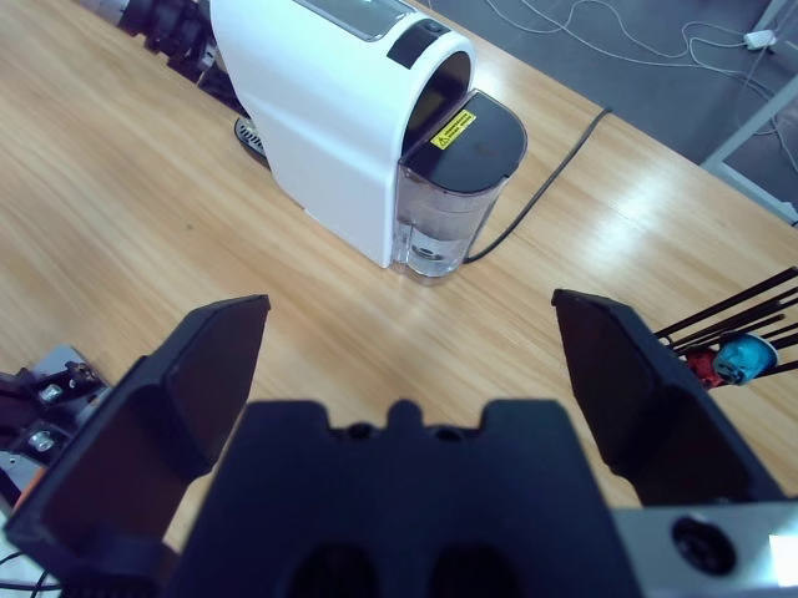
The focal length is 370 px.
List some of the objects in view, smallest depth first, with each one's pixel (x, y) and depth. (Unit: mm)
- white coffee machine: [363, 112]; 260 mm
- white power strip: [754, 40]; 1876 mm

